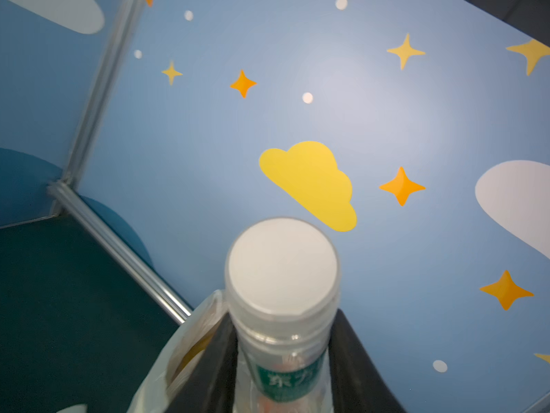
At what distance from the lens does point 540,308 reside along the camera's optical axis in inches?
16.55

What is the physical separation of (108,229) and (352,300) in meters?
0.706

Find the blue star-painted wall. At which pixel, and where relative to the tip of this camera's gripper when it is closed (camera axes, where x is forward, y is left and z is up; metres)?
(339, 82), offset (0.361, -0.132, 0.284)

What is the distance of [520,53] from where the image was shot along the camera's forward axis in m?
0.367

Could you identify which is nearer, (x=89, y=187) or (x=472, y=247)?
(x=472, y=247)

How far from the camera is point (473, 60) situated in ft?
1.270

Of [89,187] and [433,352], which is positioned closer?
[433,352]

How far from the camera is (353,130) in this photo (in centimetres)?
46.5

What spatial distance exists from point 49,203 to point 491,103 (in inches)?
43.07

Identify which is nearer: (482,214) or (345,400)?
(345,400)

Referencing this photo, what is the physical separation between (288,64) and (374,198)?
0.325 meters

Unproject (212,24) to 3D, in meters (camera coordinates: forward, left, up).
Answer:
(0.521, 0.147, 0.400)

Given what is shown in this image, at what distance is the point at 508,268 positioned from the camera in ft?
1.393

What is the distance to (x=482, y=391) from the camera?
476 millimetres

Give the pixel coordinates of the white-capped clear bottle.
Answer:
(282, 266)

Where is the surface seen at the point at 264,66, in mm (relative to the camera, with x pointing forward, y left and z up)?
(499, 22, 292)

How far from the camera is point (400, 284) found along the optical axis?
490 mm

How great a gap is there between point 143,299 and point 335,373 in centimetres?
74.1

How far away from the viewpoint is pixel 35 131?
1.858ft
